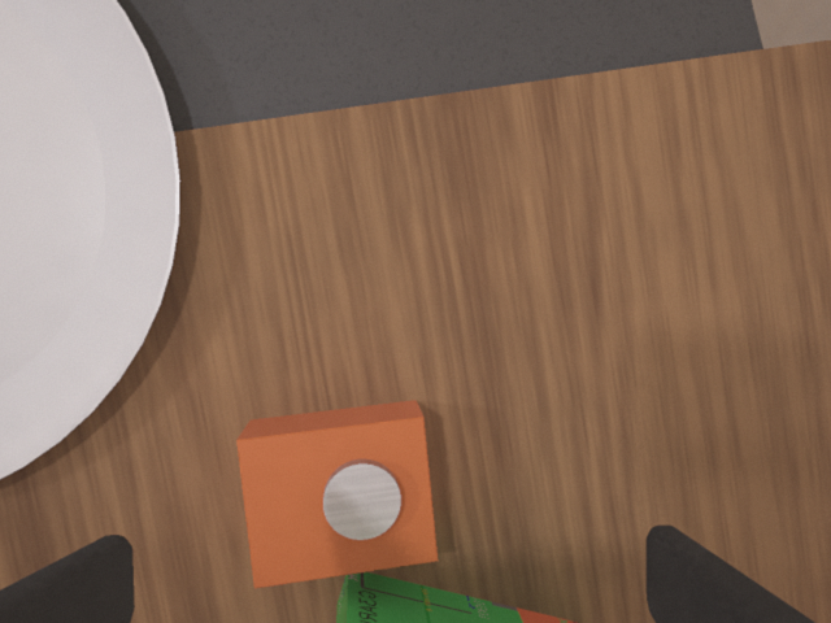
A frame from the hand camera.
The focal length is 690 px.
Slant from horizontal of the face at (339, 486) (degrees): 1
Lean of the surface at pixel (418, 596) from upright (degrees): 0
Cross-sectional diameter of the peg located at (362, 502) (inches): 1.1
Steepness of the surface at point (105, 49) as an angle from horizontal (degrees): 27
